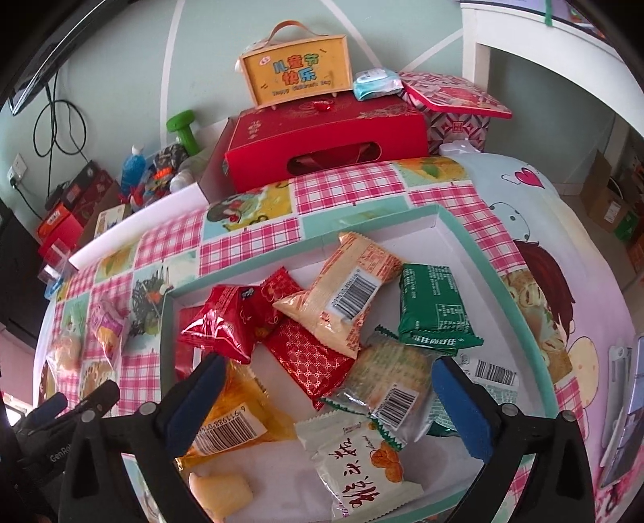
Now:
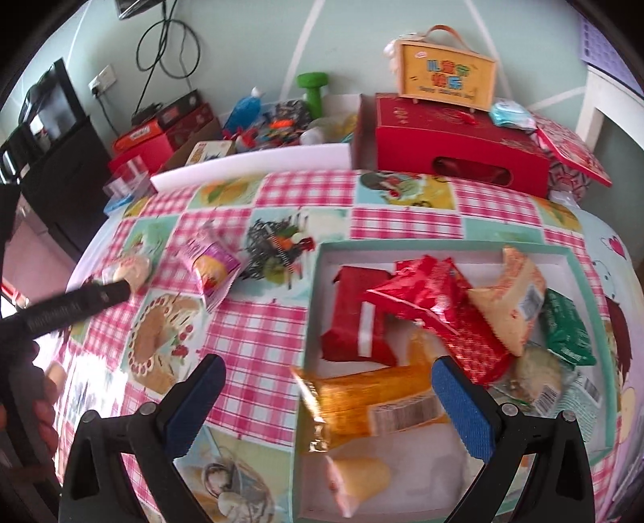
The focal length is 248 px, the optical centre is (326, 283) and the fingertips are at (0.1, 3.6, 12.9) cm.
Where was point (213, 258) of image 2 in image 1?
[105, 327]
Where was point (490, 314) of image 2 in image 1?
[304, 322]
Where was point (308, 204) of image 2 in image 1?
[169, 254]
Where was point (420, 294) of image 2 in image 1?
[212, 326]
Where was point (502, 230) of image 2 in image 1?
[349, 214]
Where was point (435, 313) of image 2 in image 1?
[231, 340]
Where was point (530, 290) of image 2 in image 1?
[351, 280]
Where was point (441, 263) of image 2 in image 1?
[229, 290]
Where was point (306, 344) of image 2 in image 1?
[162, 385]
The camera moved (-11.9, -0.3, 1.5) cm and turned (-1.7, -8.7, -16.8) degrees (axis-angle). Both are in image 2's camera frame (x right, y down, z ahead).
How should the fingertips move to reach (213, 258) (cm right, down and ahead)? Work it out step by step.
Same point in image 1: (105, 327)
Lens distortion: too large to triangulate
Depth by eye ~ 22.5 cm
Right of the camera ~ -11.1 cm
Down from the camera ~ -2.5 cm
Offset = (right, down, depth) - fingertips = (-11.1, -2.5, 22.5) - (0.1, 3.6, 12.9) = (-11.2, -6.1, 9.6) cm
If I closed now, would that point be between the fingertips? no
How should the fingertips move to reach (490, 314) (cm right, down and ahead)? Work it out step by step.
Same point in image 1: (304, 322)
Lens distortion: too large to triangulate
Depth by eye ~ 15.5 cm
Right of the camera ~ 12.3 cm
Down from the camera ~ 2.3 cm
Offset = (right, down, depth) - fingertips = (12.3, 2.3, 15.5) - (0.1, 3.6, 12.9) = (12.2, -1.3, 2.6) cm
If I closed now, would that point be between the fingertips? no
